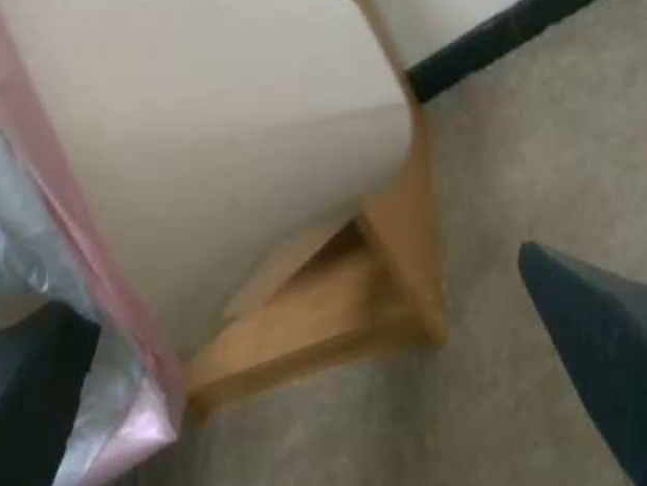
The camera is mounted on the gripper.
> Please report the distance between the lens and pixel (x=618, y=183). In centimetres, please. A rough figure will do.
59 centimetres
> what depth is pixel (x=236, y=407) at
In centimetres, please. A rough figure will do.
75 centimetres
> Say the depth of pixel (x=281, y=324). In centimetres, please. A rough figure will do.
68 centimetres
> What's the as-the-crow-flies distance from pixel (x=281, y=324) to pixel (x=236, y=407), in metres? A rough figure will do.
0.14 metres
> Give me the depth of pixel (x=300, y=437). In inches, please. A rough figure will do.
26 inches
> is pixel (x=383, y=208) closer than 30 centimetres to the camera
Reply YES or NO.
NO
